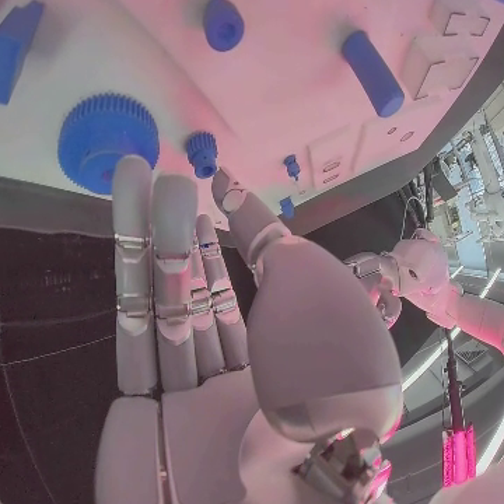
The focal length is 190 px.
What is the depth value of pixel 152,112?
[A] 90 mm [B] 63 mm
A
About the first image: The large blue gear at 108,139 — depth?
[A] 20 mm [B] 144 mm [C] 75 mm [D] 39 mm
C
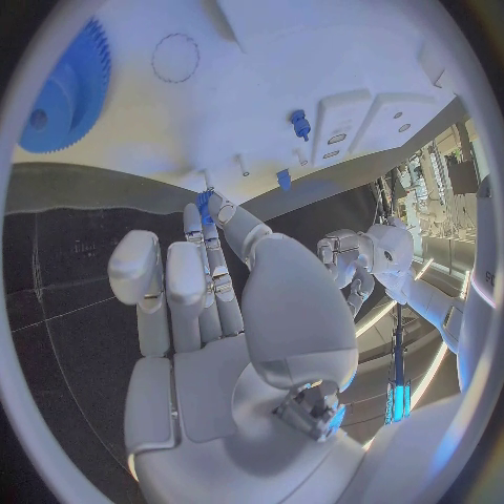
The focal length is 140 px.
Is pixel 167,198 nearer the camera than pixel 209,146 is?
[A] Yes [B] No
B
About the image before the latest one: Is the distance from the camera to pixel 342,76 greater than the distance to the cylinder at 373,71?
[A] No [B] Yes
B
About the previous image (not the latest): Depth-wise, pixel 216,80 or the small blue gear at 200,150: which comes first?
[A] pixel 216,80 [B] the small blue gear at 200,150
A
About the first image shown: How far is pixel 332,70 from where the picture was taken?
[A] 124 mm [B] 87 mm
B
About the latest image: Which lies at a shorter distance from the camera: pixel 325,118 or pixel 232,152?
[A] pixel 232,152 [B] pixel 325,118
B
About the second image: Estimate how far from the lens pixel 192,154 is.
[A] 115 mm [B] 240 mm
A
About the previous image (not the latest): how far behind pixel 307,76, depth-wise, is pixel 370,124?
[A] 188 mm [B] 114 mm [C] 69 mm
C
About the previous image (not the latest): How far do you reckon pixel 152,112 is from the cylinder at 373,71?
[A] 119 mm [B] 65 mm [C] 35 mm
A
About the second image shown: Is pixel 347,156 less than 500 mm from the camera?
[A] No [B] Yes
B
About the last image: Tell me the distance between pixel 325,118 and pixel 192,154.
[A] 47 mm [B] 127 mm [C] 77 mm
B
